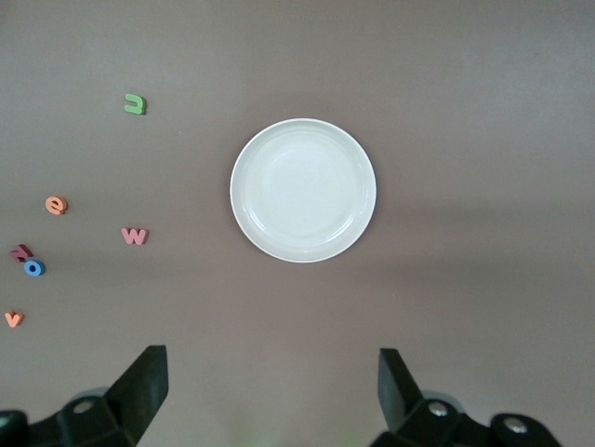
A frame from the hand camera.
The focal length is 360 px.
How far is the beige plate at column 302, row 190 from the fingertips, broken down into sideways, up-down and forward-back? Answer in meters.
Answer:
0.018 right, then 0.068 up, then 0.356 forward
